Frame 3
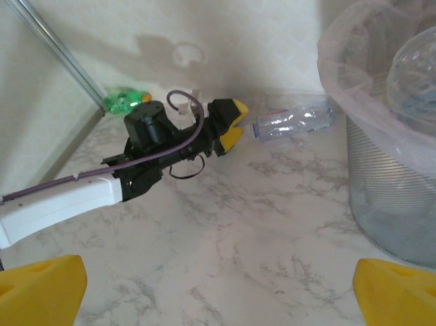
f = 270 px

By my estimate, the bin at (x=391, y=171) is 10.3 inches from the camera.
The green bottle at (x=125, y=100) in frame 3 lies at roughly 31.6 inches from the camera.
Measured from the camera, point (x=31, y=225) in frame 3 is 14.1 inches away.
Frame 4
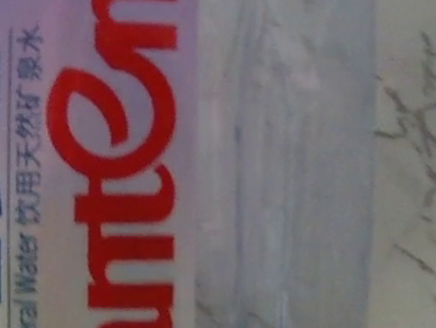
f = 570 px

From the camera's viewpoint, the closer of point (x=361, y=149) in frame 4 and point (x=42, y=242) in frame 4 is point (x=42, y=242) in frame 4.
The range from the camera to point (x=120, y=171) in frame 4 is 2.4 inches.
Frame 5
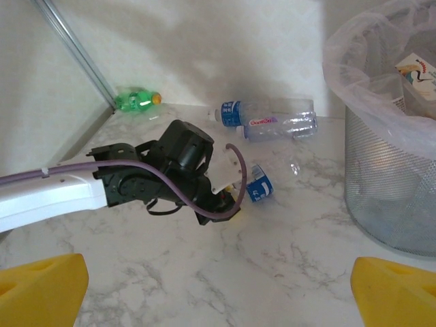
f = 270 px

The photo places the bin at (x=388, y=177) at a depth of 12.4 inches.
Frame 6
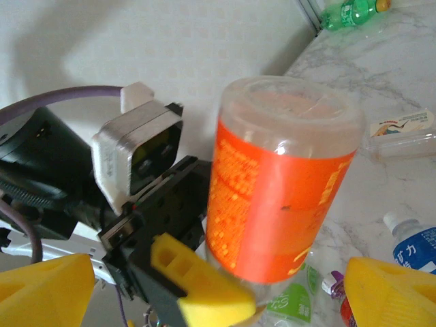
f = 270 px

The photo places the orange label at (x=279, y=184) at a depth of 3.7 inches.
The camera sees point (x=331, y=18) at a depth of 26.8 inches.
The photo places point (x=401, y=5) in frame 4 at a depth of 3.9 inches.
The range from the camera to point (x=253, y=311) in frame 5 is 16.9 inches.
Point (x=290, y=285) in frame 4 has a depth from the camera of 3.9 inches.
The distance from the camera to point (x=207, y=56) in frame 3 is 23.7 inches.
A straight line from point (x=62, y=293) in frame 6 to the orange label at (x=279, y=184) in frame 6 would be 3.0 inches long.
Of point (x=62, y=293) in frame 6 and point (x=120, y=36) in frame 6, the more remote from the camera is point (x=120, y=36) in frame 6.
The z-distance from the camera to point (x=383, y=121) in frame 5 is 9.4 inches.
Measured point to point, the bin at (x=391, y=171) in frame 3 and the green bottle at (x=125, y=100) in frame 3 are 28.5 inches apart.
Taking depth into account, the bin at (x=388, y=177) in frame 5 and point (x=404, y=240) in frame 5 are 5.5 inches apart.
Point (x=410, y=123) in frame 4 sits 3.8 inches from the camera.
